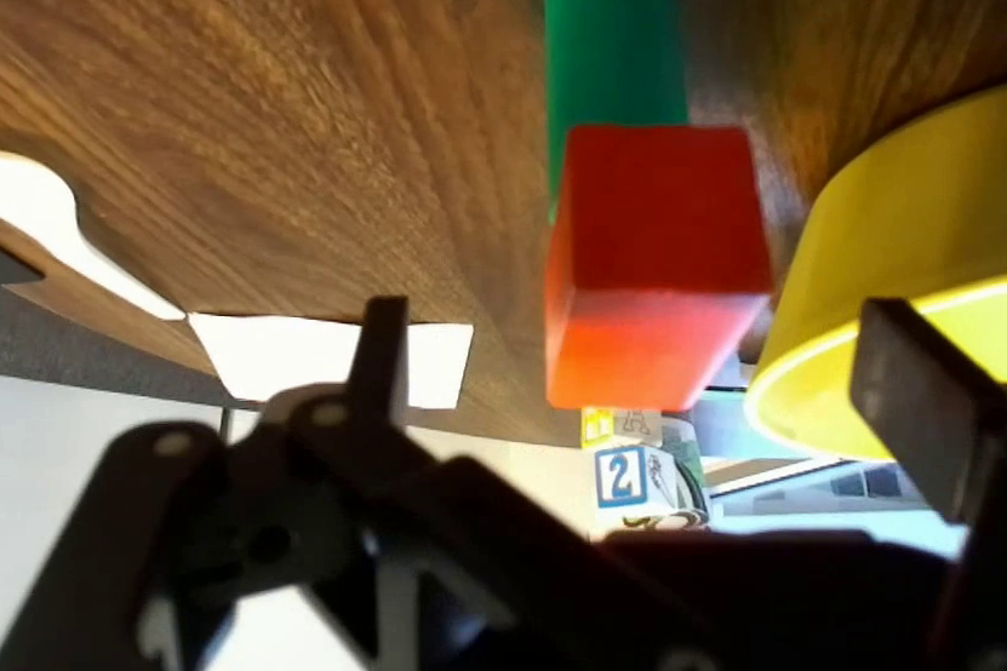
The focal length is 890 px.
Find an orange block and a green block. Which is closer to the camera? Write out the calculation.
Orange block: pixel (658, 223), depth: about 14.4 cm
Green block: pixel (616, 40), depth: about 17.4 cm
Depths: 14.4 < 17.4
Answer: orange block
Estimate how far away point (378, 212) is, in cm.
30.3
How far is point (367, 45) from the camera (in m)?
0.222
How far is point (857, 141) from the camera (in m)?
0.258
